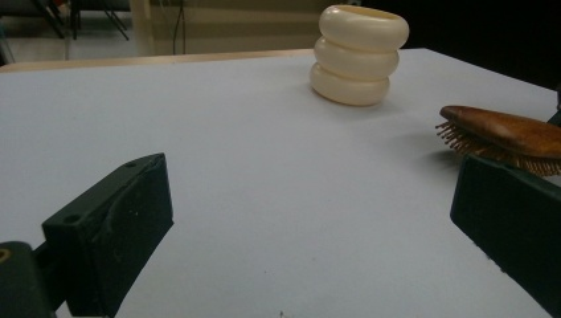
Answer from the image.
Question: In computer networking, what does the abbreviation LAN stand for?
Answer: Local area network

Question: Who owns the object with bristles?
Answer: The photo doesn't show who owns it, so I can't tell.

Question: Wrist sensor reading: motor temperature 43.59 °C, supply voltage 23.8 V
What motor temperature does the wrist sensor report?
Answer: The wrist sensor reports a motor temperature of 43.59 °C.

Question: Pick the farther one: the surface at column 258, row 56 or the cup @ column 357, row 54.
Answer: surface at column 258, row 56

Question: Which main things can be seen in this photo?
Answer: A hairbrush, a cream ringed object, a white table and dark gripper jaws

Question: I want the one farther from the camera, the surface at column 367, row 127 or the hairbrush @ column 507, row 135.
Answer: surface at column 367, row 127

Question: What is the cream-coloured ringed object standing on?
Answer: A white tabletop

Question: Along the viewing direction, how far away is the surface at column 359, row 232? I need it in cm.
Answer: 18.8

